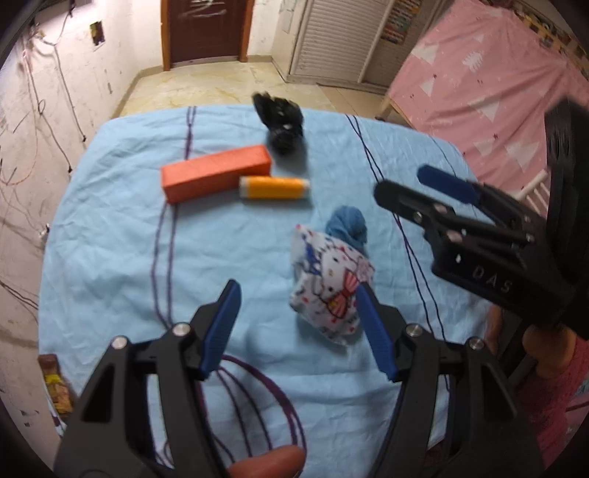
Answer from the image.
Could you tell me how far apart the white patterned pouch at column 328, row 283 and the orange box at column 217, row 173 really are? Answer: 0.114 metres
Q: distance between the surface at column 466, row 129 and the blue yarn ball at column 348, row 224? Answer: approx 1.484 metres
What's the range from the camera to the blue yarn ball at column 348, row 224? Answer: 0.158 metres.
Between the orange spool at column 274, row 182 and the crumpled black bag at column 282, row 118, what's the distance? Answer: Just about 0.067 metres.
